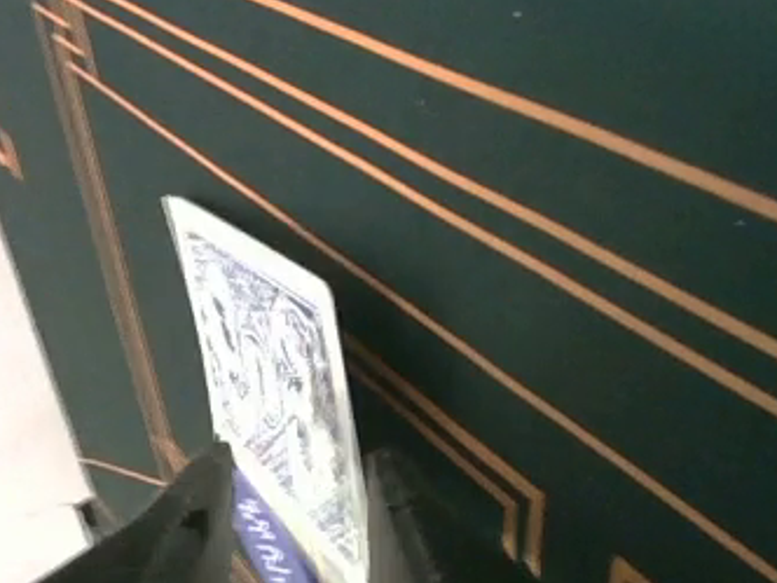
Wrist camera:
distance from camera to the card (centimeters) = 17.4
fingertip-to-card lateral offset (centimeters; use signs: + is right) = -0.7
